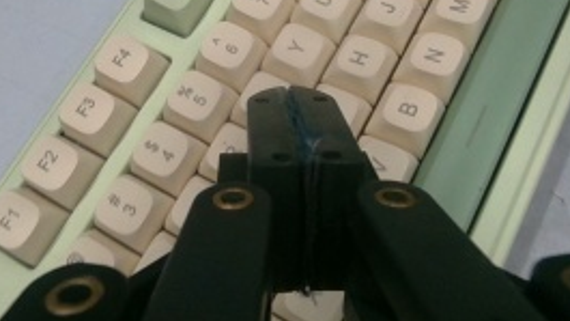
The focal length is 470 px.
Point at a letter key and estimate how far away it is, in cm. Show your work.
Position in the image: (345, 50)
Opposite edges: (337, 54), (387, 79)
Size in pixels = sqrt((387 - 337)**2 + (79 - 54)**2) = 56 px
Real size ~ 1.6 cm
Depth = focal length * real size / size in pixels = 470 * 1.6 / 56 = 13.4 cm
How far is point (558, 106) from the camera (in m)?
0.132
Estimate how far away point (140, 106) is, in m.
0.148
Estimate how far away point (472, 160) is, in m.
0.123
